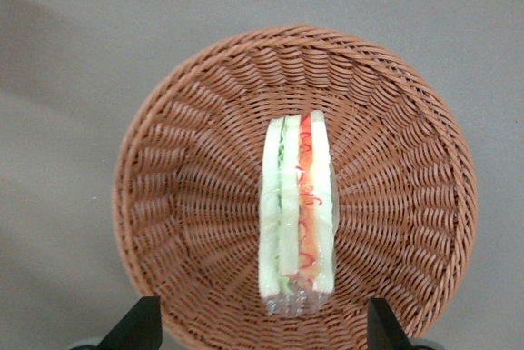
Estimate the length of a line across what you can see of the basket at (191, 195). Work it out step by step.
Actual size ≈ 26.2 cm
Edge pixels: (202, 52), (364, 317)
Apparent size = √((364 - 202)² + (317 - 52)²) = 311 px
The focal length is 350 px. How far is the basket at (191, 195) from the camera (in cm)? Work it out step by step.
Distance = focal length · actual size / apparent size = 350 · 26.2 / 311 = 29.5 cm
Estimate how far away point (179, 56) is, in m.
0.321
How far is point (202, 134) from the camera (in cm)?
31.6
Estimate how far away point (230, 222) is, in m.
0.331
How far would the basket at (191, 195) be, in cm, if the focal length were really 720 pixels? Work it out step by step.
Distance = focal length · actual size / apparent size = 720 · 26.2 / 311 = 60.7 cm
